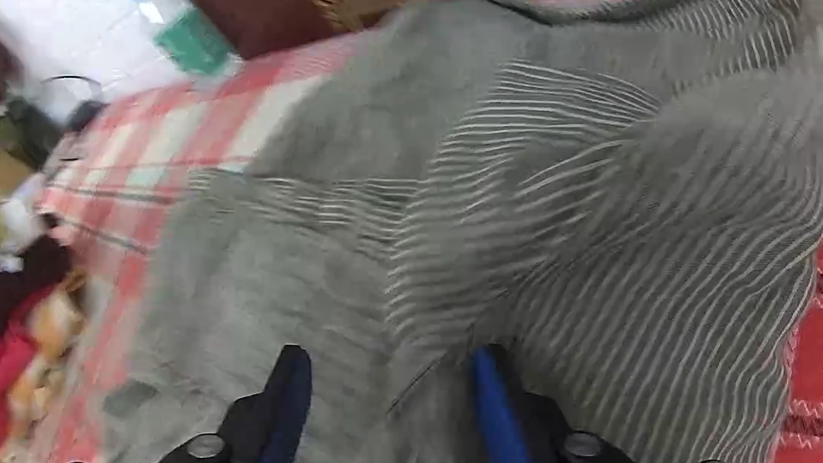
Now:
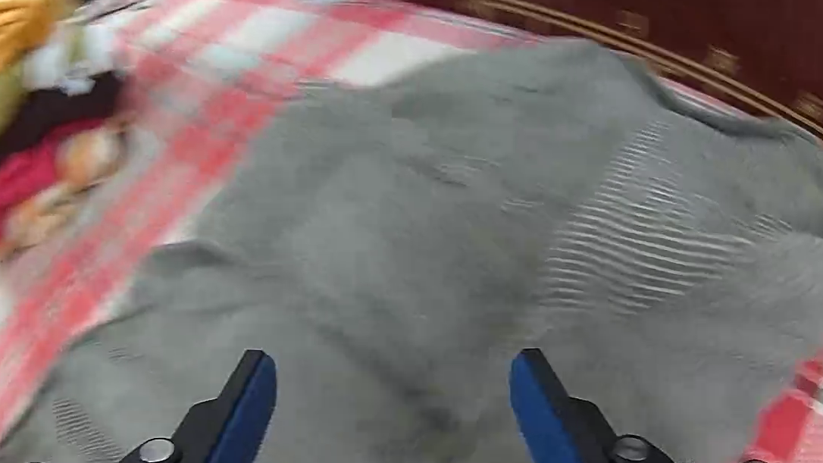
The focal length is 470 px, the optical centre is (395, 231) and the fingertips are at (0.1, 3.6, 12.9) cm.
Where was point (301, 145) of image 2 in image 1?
[193, 246]
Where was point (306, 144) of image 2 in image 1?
[196, 243]
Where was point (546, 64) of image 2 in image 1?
[396, 44]
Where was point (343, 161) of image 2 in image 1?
[230, 248]
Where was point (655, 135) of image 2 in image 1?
[525, 65]
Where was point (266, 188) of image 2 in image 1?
[172, 304]
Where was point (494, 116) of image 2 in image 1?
[370, 126]
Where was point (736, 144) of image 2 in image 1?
[651, 26]
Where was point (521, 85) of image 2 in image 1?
[382, 80]
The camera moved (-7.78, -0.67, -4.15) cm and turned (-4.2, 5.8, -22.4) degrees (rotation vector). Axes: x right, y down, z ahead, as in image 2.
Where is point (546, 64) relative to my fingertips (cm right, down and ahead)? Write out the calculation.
Match in image 1: (396, 44)
Lens distortion: too large to triangulate
Estimated depth ≈ 26.5 cm
Right of the camera ≈ 9.3 cm
Down from the camera ≈ -10.3 cm
From the fingertips = (right, down, depth) - fingertips = (9.3, -10.3, 26.5) - (0.1, 3.6, 12.9) = (9.2, -13.9, 13.6) cm
Would the fingertips close on that exact spot? no
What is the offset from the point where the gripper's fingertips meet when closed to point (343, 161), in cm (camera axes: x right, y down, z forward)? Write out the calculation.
Match in image 1: (230, 248)
Lens distortion: small
Corrected for the turn = (230, 248) rotated by (4.2, -5.8, 22.4) degrees = (188, 138)
Disparity in x = 188 - 343 = -155 px
Pixels from centre = 188 - 395 = -207 px
Depth = (focal length × move right - pixels from centre × move ahead) / disparity = (470 × (-7.78) - (-207) × (-4.15)) / (-155) = (-3656.6 - 859.05) / (-155) = -4515.65 / (-155) = 29.1 cm
Right of the camera = (x - centre x) × depth / focal length = (343 - 395) × 29.1 / 470 = -3.2 cm
Down from the camera = (y - centre y) × depth / focal length = (161 - 231) × 29.1 / 470 = -4.3 cm
From the fingertips = (right, down, depth) - fingertips = (-3.2, -4.3, 29.1) - (0.1, 3.6, 12.9) = (-3.3, -7.9, 16.2) cm
Would the fingertips close on that exact spot? no
